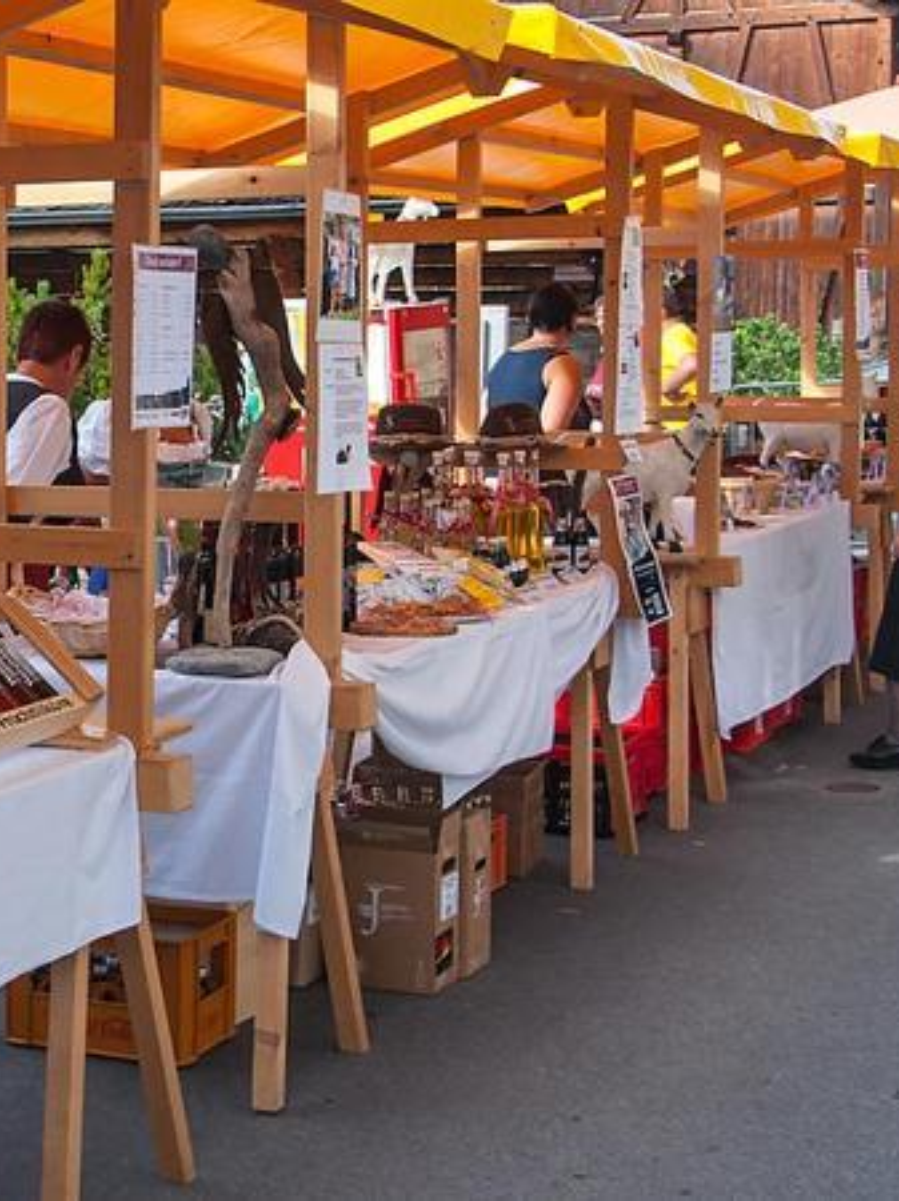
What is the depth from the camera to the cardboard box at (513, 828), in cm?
697.5
